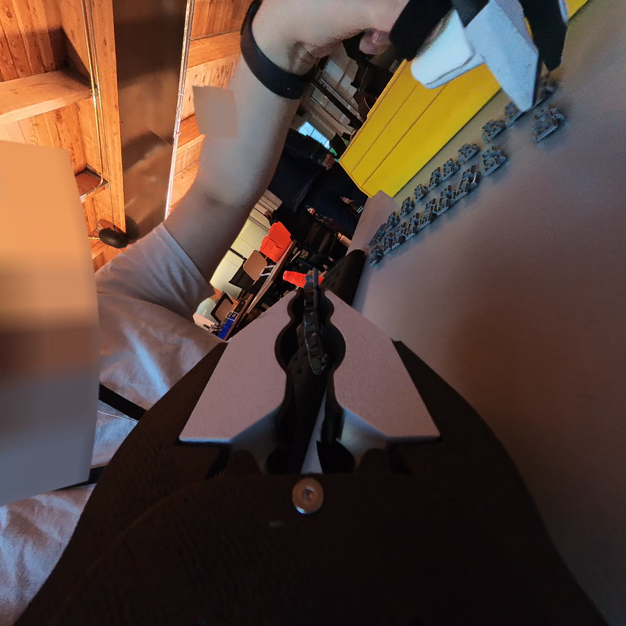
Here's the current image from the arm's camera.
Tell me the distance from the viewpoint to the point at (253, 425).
Approximately 6.7 cm
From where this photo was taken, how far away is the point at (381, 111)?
Approximately 32.9 cm
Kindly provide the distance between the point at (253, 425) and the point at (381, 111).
Approximately 39.7 cm
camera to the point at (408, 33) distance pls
Approximately 17.0 cm
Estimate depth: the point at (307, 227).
Approximately 267.3 cm
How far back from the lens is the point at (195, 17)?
Approximately 361.7 cm
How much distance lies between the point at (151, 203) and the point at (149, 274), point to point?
Approximately 457.8 cm
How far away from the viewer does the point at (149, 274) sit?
Approximately 39.0 cm
